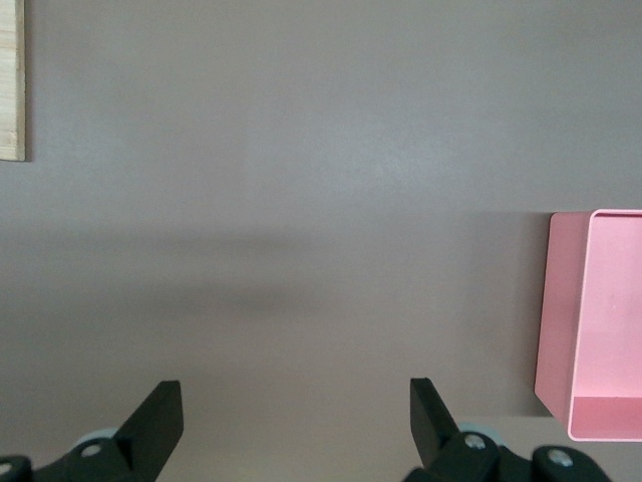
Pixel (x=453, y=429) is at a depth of eleven centimetres.
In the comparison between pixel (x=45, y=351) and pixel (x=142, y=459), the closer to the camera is pixel (x=142, y=459).
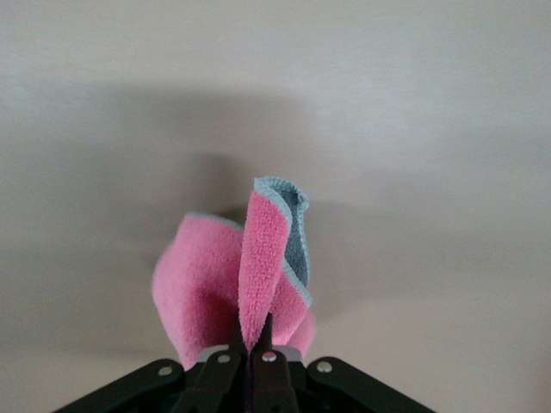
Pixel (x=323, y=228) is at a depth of twenty-nine centimetres.
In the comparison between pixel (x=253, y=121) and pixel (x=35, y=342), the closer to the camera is pixel (x=253, y=121).
